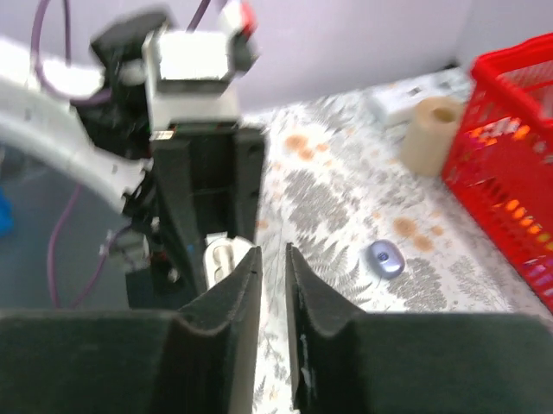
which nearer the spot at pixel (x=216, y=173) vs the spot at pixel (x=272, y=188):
spot at pixel (x=216, y=173)
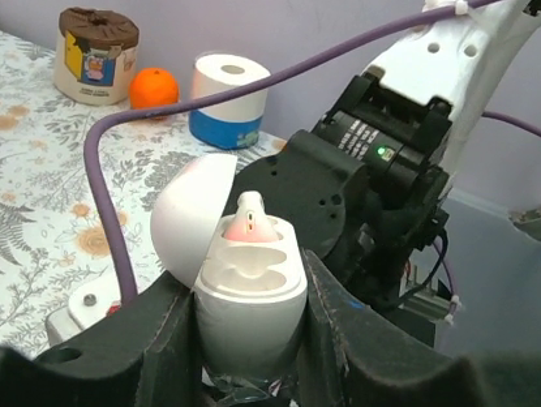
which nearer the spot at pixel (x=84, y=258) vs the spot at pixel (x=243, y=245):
spot at pixel (x=243, y=245)
